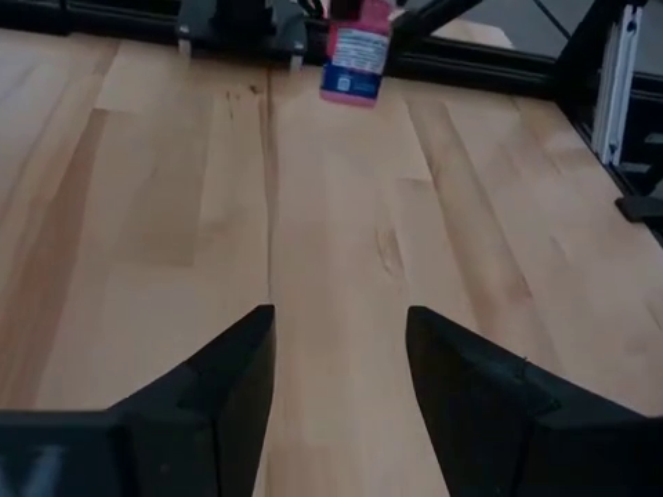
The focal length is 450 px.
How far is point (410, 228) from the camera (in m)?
0.332
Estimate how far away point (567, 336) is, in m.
0.296
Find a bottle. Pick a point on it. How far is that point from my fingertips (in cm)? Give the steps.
Where the fingertips would meet: at (349, 330), depth ≈ 11.0 cm
Bottle: at (358, 36), depth ≈ 26.6 cm
Ahead = object depth − fingertip depth = 26.6 − 11.0 = 15.6 cm
Right of the fingertips ≈ 2.0 cm
Down from the fingertips ≈ -14.8 cm
Total distance = √(ahead² + right² + down²) = √(15.6² + 2.0² + (-14.8)²) = 21.6 cm
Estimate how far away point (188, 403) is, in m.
0.061
